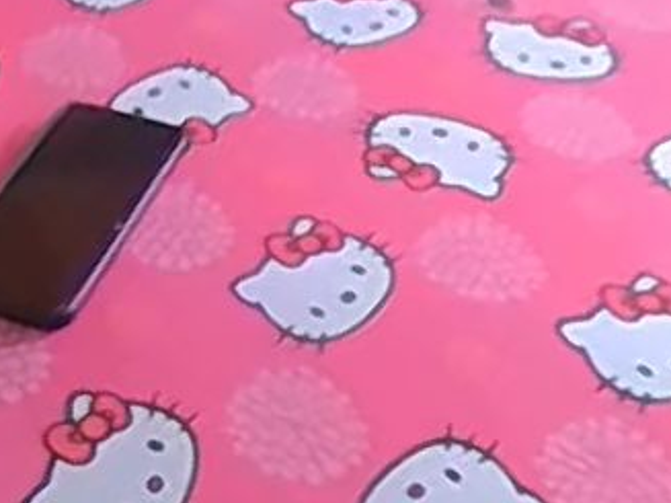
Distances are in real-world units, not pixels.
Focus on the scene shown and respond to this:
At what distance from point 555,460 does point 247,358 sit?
15.2 centimetres

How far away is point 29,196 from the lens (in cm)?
69.8

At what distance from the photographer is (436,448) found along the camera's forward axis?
0.607 meters

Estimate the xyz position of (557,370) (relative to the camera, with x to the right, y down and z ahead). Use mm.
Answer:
(106, 58, 653)

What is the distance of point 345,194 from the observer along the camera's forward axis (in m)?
0.736

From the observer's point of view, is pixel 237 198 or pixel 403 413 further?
pixel 237 198

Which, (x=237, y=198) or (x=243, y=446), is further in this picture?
(x=237, y=198)

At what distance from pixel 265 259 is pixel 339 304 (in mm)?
48

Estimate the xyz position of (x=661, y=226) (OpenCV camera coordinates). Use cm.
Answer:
(17.5, -1.3, 73.8)

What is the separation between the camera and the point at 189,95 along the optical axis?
31.22 inches

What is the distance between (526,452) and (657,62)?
0.348m

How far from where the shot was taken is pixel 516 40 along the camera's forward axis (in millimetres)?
866

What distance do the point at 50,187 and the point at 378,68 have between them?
0.236 metres

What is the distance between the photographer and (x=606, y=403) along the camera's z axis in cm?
64.0

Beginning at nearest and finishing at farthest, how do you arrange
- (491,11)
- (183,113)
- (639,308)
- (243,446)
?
(243,446)
(639,308)
(183,113)
(491,11)

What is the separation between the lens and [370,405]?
0.624m

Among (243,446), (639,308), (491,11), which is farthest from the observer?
(491,11)

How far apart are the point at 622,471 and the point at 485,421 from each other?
0.064 metres

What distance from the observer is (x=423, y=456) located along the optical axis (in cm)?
60.3

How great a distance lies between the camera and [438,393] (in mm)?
632

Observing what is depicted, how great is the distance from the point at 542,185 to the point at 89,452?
308 millimetres

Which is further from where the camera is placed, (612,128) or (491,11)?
(491,11)

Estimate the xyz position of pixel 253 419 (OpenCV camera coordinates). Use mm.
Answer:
(-38, 77, 608)
